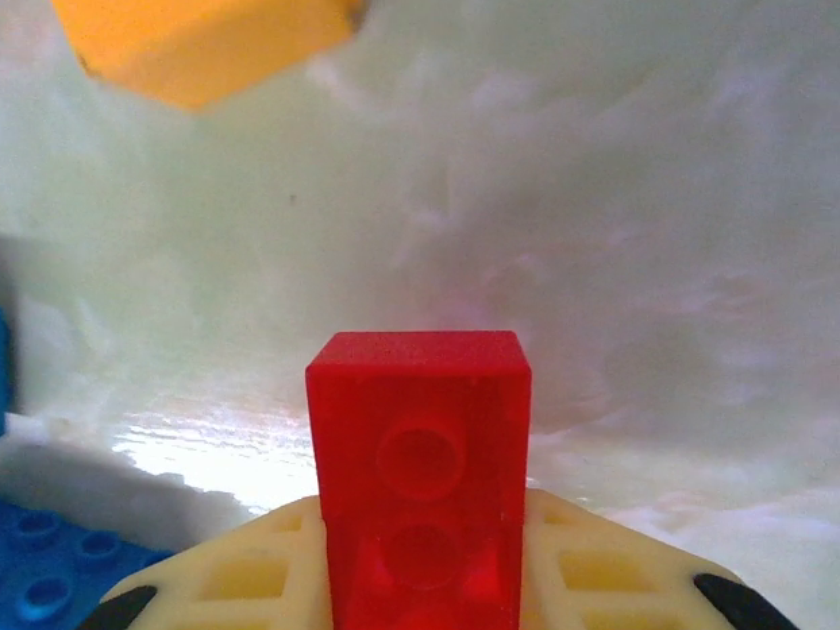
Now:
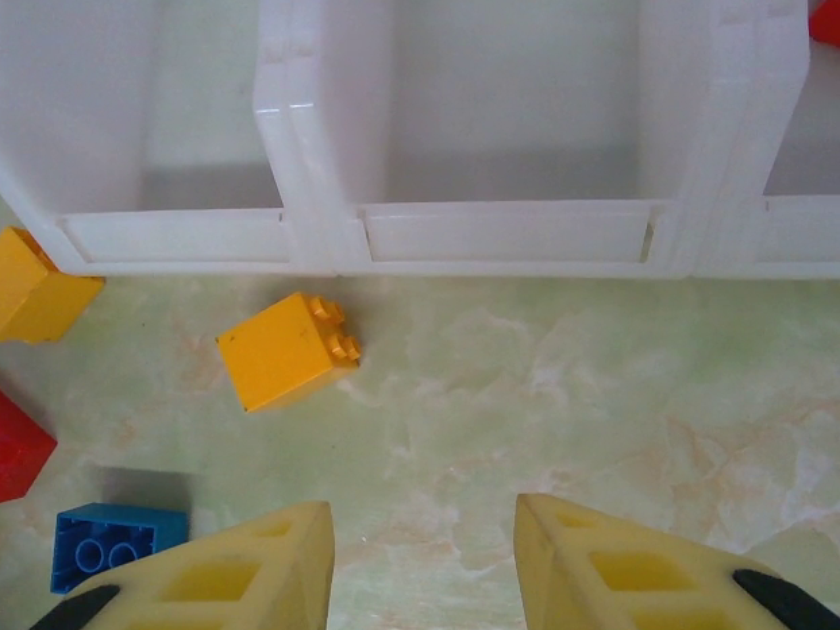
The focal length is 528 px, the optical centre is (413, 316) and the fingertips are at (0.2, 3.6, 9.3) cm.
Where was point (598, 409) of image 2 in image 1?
[836, 163]
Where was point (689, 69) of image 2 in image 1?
out of view
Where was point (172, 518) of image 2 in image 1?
out of view
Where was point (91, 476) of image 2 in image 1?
out of view
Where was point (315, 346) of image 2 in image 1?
out of view
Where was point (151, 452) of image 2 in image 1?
out of view
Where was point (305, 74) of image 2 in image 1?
out of view
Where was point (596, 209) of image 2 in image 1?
out of view
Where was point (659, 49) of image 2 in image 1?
out of view
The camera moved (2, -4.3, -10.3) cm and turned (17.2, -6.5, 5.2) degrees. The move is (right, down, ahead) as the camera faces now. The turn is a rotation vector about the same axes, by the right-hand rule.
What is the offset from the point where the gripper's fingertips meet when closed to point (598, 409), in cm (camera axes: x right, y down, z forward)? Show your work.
Same point in image 1: (836, 163)
Lens distortion: small
Corrected for the turn = (836, 163) rotated by (-17.2, 6.5, -5.2) degrees = (907, 277)
Disparity in x = 907 - 598 = 309 px
Pixels from centre = 907 - 413 = 494 px
Depth = (focal length * move right - pixels from centre * move ahead) / disparity = (528 * 2 - 494 * (-10.3)) / 309 = (1056 - (-5088.2)) / 309 = 6144.2 / 309 = 19.9 cm
Right of the camera = (x - centre x) * depth / focal length = (598 - 413) * 19.9 / 528 = 7.0 cm
Down from the camera = (y - centre y) * depth / focal length = (409 - 316) * 19.9 / 528 = 3.5 cm
From the fingertips = (right, down, depth) - fingertips = (7.0, 3.5, 19.9) - (0.2, 3.6, 9.3) = (6.8, -0.1, 10.6) cm
Would closing now pinch that exact spot? no
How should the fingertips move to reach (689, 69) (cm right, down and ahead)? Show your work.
Same point in image 1: out of view, so can't triangulate
Estimated depth ~ 14.2 cm
Right of the camera ~ 7.5 cm
Down from the camera ~ -6.8 cm
From the fingertips = (right, down, depth) - fingertips = (7.5, -6.8, 14.2) - (0.2, 3.6, 9.3) = (7.3, -10.4, 4.9) cm
Would closing now pinch that exact spot? no
